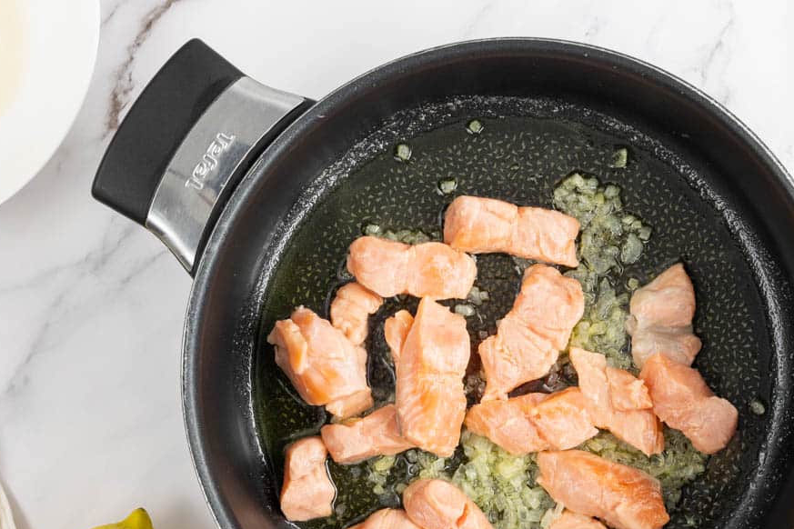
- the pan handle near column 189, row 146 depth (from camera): 18.9 in
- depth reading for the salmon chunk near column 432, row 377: 20.2 in
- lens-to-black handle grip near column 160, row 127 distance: 18.8 in
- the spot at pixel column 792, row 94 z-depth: 21.5 in
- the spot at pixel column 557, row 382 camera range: 21.3 in
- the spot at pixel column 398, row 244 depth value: 21.0 in
